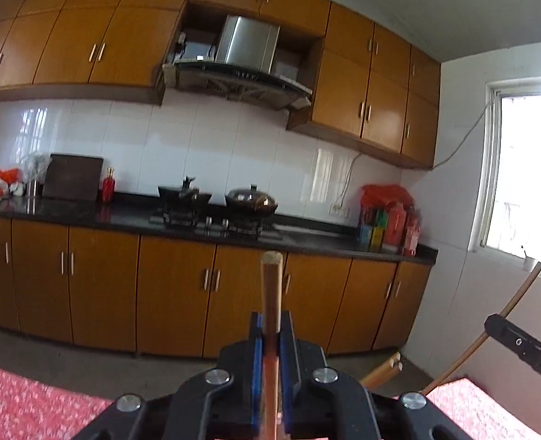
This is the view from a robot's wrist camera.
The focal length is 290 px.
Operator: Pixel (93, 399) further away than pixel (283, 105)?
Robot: no
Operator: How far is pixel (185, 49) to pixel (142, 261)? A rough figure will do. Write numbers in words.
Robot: one hundred forty-four centimetres
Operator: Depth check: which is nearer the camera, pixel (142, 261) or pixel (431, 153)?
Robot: pixel (142, 261)
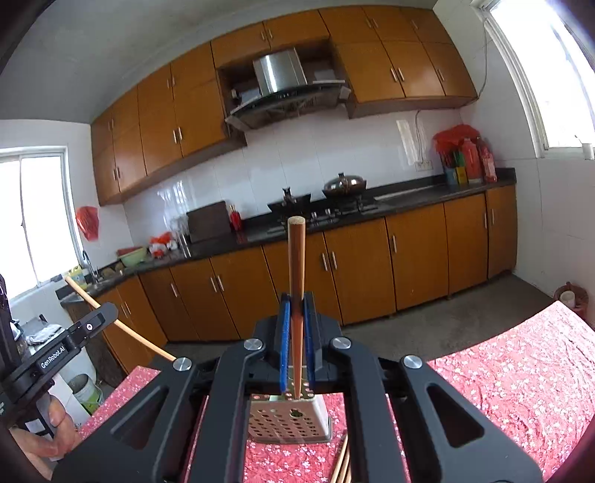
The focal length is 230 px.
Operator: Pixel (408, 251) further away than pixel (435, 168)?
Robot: no
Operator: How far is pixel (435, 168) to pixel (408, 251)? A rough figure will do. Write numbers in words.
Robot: ninety-four centimetres
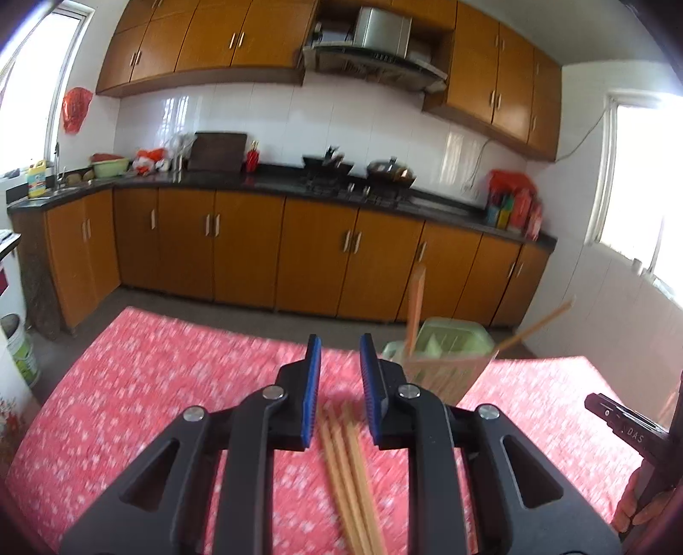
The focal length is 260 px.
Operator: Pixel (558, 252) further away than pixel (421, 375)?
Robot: yes
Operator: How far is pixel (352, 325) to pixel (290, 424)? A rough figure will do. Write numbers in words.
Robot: one hundred fifty-eight centimetres
